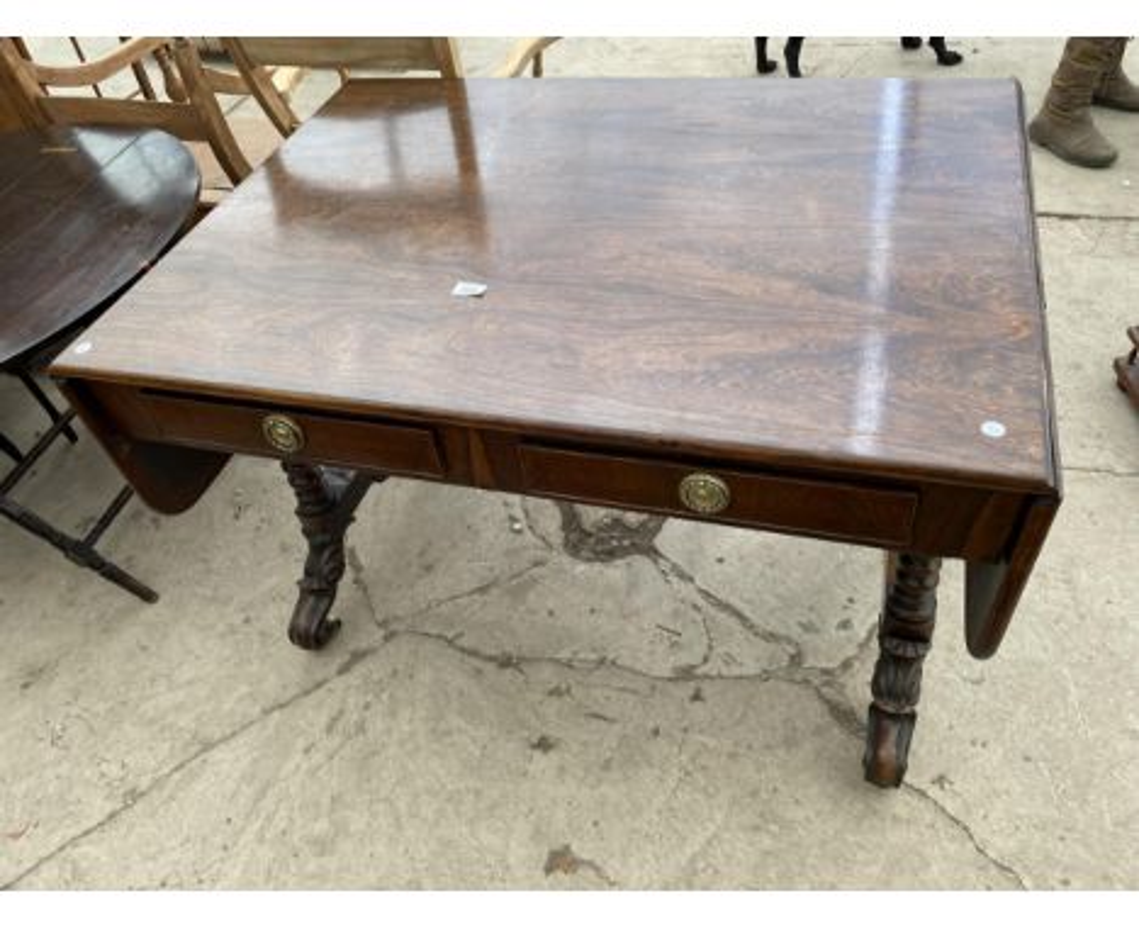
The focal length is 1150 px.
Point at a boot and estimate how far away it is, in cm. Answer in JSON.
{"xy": [1074, 105], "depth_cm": 239.9}
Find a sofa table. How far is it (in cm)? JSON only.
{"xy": [624, 322], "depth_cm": 113.4}
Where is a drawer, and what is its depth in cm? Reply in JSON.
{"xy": [724, 492], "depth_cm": 107.1}
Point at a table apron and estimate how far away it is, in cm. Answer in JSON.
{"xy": [539, 468], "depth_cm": 112.6}
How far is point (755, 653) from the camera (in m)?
1.555
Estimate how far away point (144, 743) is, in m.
1.536
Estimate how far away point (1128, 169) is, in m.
2.386
